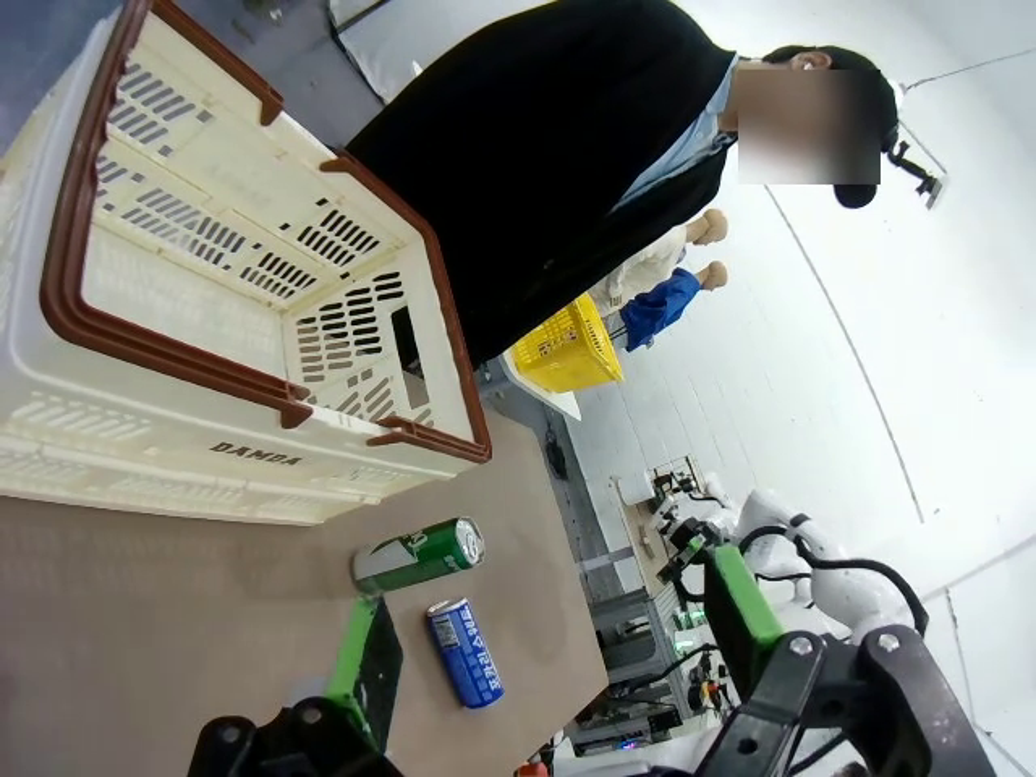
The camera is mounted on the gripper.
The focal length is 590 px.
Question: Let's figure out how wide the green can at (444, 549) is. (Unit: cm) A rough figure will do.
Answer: 5

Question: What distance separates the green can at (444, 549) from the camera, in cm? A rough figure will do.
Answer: 54

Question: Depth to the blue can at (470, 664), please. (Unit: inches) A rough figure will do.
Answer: 25

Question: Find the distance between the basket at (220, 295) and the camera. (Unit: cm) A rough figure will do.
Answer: 53

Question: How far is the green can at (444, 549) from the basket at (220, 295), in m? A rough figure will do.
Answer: 0.34

